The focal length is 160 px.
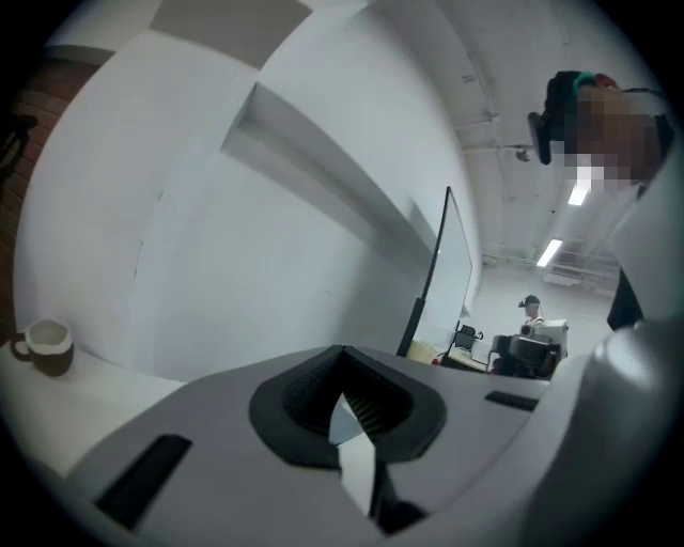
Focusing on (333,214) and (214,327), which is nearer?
(214,327)

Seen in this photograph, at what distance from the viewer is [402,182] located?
638 mm

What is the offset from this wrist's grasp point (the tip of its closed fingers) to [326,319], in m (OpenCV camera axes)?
(-0.075, 0.169, 0.590)

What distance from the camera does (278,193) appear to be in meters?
0.475

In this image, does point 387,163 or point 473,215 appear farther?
point 473,215

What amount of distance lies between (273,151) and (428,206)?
0.832 meters

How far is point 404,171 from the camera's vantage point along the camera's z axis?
0.642 metres

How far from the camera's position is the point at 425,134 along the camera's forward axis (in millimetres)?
765

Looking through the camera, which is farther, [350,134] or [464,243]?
[464,243]

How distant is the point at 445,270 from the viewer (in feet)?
2.398

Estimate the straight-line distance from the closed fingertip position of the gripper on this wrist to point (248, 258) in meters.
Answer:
0.465

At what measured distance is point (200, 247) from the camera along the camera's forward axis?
14.26 inches

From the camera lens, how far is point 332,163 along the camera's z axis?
503mm

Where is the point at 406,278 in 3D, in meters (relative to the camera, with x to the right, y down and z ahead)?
(0.462, 0.057, 1.096)

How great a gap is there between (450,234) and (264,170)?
0.856 meters

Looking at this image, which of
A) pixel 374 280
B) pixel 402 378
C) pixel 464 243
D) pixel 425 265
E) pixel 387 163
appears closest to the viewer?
pixel 402 378

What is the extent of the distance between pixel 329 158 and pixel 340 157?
0.143ft

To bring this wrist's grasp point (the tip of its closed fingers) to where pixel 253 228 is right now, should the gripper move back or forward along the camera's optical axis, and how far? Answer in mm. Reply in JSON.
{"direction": "forward", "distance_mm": 340}

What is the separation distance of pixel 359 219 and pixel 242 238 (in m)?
0.494

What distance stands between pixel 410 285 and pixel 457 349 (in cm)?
167.7

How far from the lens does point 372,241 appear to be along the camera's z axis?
2.620 ft

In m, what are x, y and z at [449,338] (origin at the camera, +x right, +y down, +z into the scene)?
(0.936, 0.591, 1.186)

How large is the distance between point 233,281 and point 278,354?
0.339m

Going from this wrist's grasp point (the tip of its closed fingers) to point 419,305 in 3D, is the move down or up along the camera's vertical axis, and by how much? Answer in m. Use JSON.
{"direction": "down", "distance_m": 0.086}

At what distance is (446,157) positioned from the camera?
1.020 metres

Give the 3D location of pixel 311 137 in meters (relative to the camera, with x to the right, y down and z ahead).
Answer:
(-0.090, -0.403, 0.402)

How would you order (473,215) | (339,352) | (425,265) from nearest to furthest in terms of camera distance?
(339,352) < (425,265) < (473,215)
